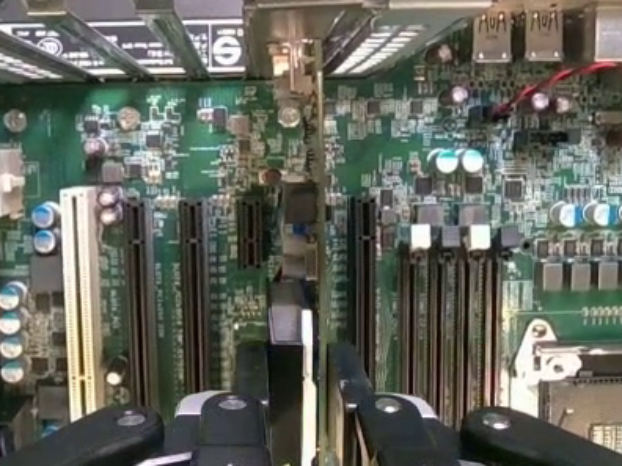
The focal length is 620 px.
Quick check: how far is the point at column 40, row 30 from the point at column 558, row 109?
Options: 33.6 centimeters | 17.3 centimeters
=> 17.3 centimeters
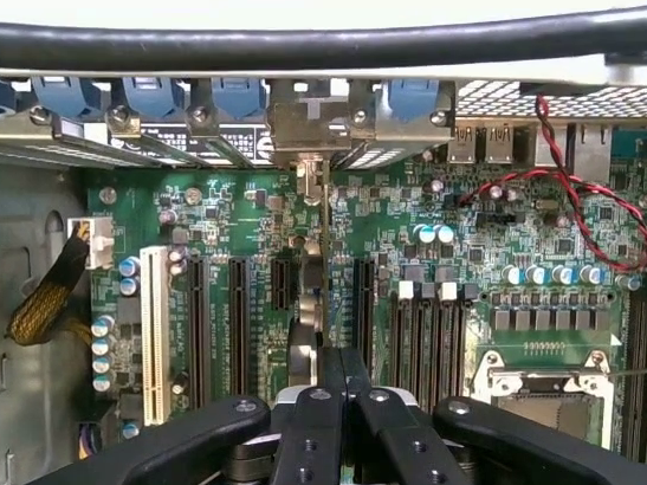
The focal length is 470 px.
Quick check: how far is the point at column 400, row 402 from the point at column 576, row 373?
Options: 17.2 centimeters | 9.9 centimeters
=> 17.2 centimeters
